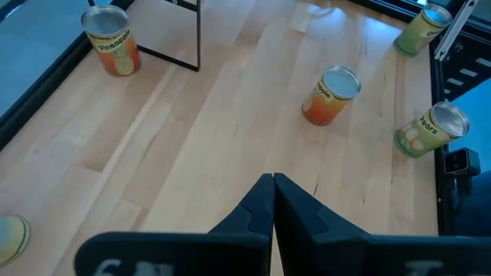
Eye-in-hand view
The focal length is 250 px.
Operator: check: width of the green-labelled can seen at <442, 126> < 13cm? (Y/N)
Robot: Y
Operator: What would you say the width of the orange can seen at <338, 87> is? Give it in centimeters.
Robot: 6.0
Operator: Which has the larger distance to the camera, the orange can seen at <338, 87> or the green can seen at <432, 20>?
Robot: green can
